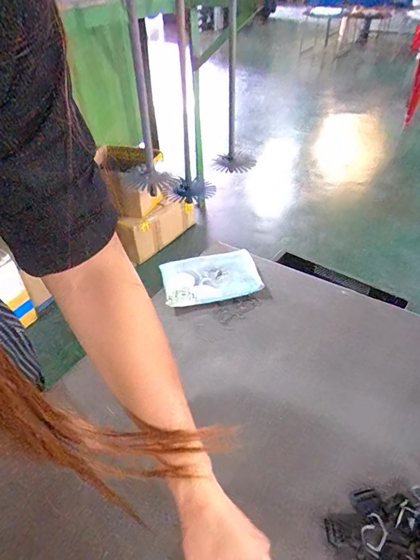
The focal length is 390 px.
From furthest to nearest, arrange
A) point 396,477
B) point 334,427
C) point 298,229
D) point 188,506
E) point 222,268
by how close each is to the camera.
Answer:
1. point 298,229
2. point 222,268
3. point 334,427
4. point 396,477
5. point 188,506

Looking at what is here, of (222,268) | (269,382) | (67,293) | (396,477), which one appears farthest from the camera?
(222,268)

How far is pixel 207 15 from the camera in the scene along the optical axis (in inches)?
52.83

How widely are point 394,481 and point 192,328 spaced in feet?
1.061

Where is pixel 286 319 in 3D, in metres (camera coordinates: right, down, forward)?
(0.124, 0.063, 0.621)

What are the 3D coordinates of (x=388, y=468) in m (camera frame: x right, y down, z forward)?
(0.198, 0.208, 0.427)

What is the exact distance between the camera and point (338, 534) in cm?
38.3

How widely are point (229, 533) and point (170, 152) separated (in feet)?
4.469

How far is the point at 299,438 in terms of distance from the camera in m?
0.468

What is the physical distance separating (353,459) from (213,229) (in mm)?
1679

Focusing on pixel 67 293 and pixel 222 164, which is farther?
pixel 222 164

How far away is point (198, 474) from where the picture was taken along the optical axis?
1.003 feet

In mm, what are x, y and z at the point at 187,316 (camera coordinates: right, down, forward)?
(-36, 58, 612)

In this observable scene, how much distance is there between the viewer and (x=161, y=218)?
1693 mm

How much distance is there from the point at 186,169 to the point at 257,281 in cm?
90.5

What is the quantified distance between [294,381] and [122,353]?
11.25 inches

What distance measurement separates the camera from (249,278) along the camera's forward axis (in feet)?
2.151

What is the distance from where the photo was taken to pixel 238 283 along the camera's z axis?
644 millimetres

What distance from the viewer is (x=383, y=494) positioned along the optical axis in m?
0.406

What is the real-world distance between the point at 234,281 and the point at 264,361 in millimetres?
150

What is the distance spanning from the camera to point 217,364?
0.553 metres

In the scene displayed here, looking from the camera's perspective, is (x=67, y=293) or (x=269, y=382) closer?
(x=67, y=293)

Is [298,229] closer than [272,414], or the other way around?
[272,414]
